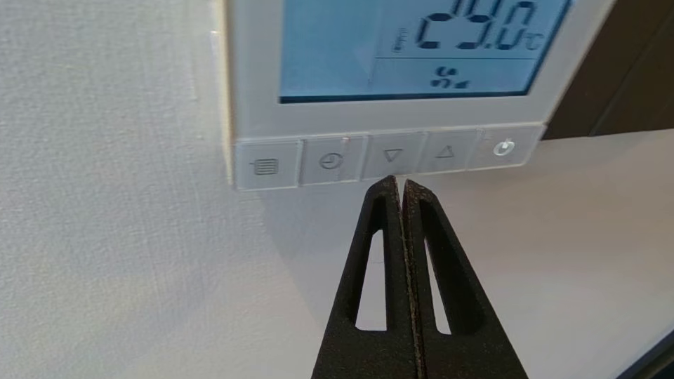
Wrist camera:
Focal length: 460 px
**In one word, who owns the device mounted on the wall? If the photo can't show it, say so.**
Unknown

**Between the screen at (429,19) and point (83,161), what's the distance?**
~8.8 cm

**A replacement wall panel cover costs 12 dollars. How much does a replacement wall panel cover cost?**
It costs 12 dollars.

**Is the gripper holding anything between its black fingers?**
No, nothing

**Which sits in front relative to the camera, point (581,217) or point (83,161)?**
I'd say point (83,161).

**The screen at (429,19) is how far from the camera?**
Around 9.6 cm.

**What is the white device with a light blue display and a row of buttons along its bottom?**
It looks like a wall-mounted thermostat.

